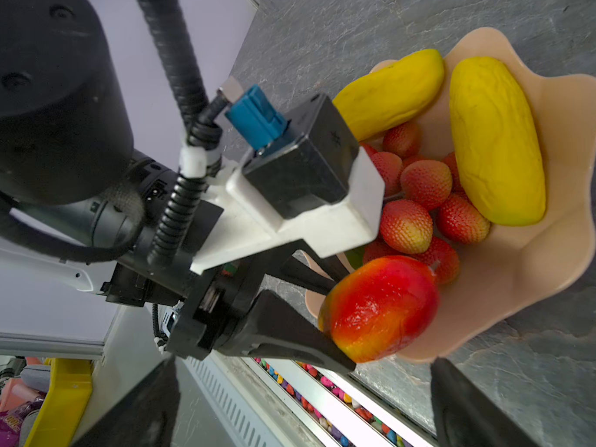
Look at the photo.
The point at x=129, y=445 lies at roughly 8.0 centimetres from the camera.
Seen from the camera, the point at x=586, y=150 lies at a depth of 16.3 centimetres.
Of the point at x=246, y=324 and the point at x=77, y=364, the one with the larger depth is the point at x=77, y=364.
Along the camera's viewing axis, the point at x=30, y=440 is 63.7 centimetres out.
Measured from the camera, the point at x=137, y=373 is 58.8 centimetres away.
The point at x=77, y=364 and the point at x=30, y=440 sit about 14.3 centimetres from each other.
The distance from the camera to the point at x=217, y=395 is 40.8 centimetres.
